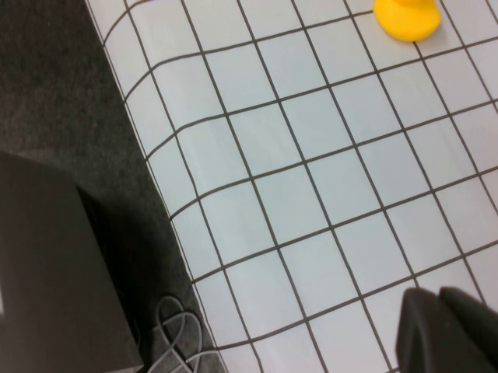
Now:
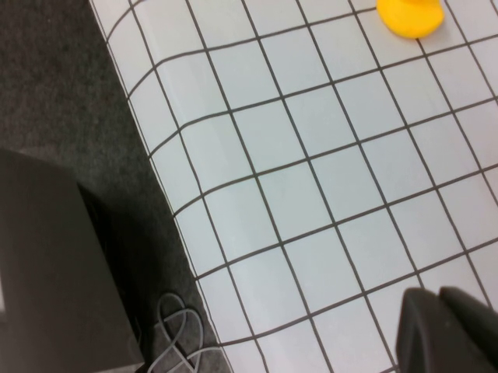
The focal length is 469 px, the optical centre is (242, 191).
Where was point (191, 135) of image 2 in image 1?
[187, 138]
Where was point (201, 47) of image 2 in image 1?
[198, 50]
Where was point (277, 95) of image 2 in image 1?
[273, 98]
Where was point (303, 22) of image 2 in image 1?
[299, 26]
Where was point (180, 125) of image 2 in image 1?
[176, 128]
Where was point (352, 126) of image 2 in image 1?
[348, 129]
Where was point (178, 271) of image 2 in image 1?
[177, 274]
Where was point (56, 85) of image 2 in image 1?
[55, 88]
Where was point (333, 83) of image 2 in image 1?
[330, 86]
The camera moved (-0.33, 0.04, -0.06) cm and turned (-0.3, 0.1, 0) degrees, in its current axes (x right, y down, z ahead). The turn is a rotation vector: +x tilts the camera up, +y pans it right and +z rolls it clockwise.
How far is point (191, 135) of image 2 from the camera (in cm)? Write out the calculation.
Same point in image 1: (187, 138)
Lens distortion: small
With the camera's turn undone = (187, 138) rotated by (0.3, -0.1, 0) degrees = (186, 136)
Disparity in x = 186 - 191 = -5 px, too small to triangulate
Estimated depth ≈ 32.4 cm
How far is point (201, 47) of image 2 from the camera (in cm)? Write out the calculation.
Same point in image 1: (198, 50)
Lens distortion: small
With the camera's turn undone = (198, 50) rotated by (0.3, -0.1, 0) degrees = (197, 47)
Disparity in x = 197 - 201 = -4 px, too small to triangulate
Estimated depth ≈ 33.8 cm
